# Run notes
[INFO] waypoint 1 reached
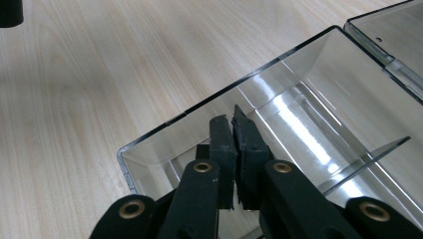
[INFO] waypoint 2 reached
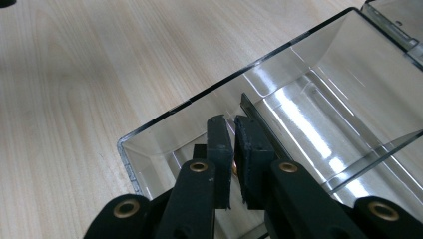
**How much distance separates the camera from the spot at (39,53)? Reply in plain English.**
The camera is 6.8 inches from the spot at (39,53).

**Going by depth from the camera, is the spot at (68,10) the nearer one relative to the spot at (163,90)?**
Nope

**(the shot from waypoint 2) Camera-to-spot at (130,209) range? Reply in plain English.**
About 2.1 inches.

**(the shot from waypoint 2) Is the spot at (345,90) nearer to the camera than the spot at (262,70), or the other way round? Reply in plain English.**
The spot at (262,70).

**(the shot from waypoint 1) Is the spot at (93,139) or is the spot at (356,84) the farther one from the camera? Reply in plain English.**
The spot at (93,139).

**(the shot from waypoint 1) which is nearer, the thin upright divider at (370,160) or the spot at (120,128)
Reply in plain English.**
The thin upright divider at (370,160) sits closer.

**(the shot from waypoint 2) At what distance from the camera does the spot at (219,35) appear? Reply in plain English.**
6.2 inches.

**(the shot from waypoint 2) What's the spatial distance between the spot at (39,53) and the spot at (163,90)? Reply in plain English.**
That's roughly 4.5 inches.

